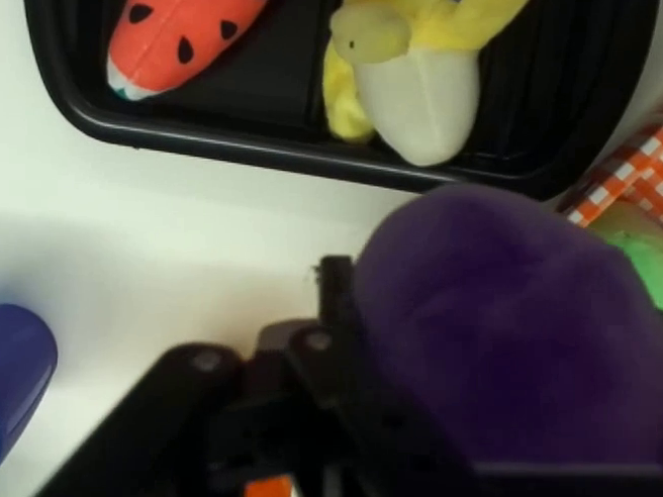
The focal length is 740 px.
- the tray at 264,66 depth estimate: 34 centimeters.
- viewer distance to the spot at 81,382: 39 centimeters.
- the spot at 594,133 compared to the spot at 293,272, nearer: The spot at 594,133.
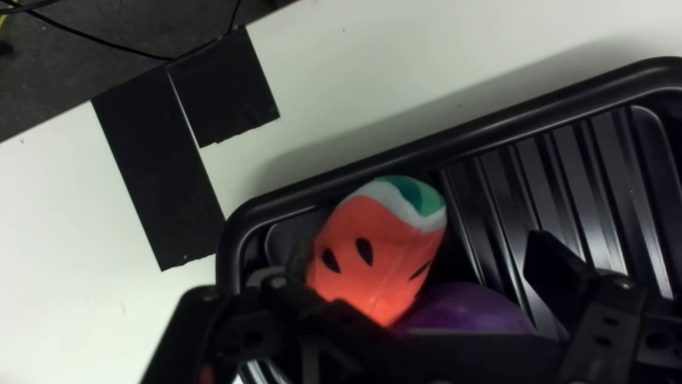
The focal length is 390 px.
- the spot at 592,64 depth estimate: 19 centimeters.
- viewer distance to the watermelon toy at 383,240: 15 centimeters.
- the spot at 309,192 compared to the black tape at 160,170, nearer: The spot at 309,192.
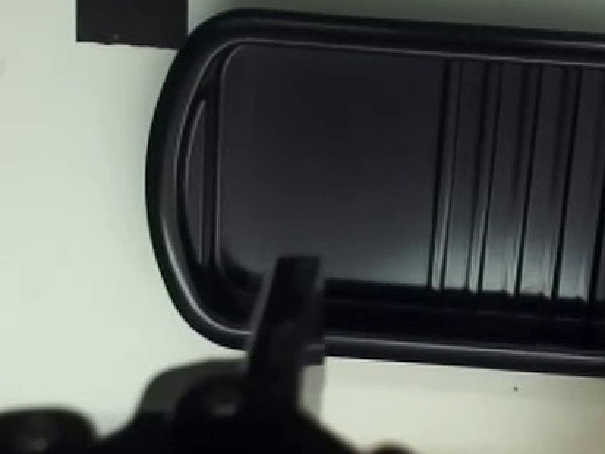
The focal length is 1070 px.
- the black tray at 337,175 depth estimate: 49 centimeters.
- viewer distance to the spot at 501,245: 49 centimeters.
